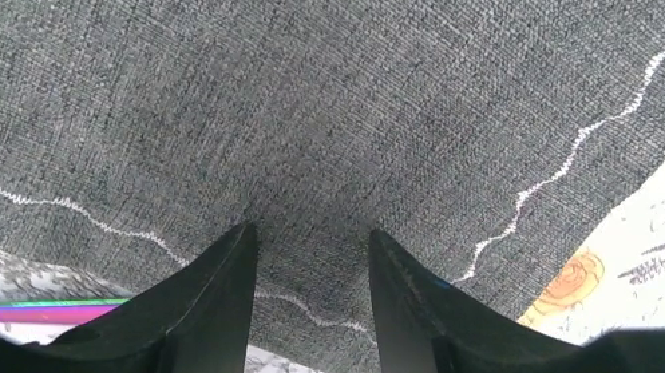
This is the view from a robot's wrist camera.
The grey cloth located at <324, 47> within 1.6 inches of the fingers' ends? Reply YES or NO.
NO
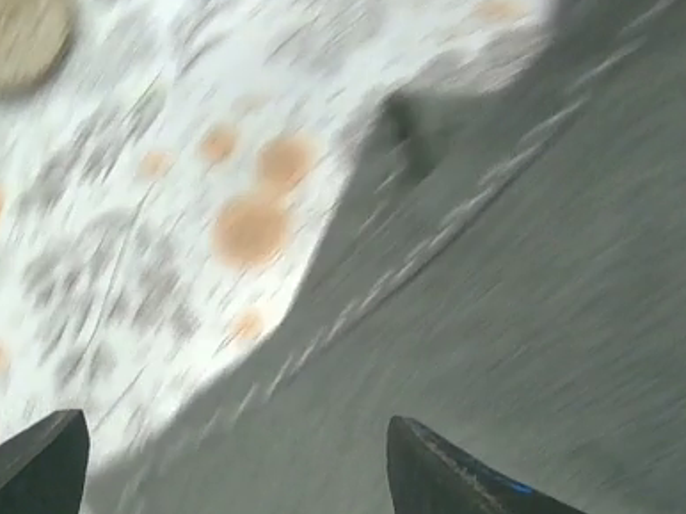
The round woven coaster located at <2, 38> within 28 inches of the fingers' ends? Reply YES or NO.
YES
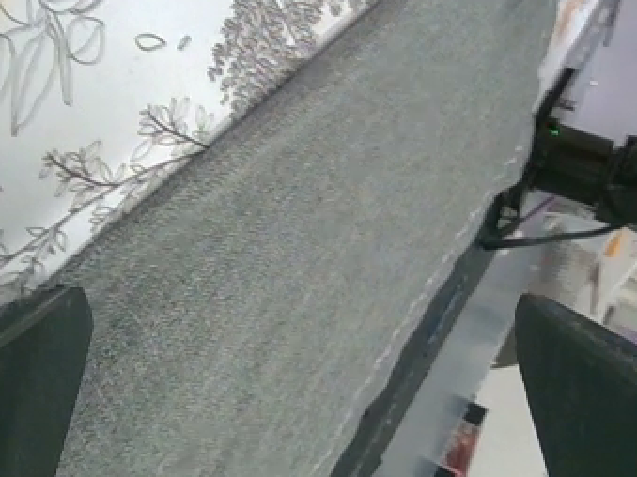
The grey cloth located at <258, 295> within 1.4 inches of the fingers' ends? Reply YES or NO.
NO
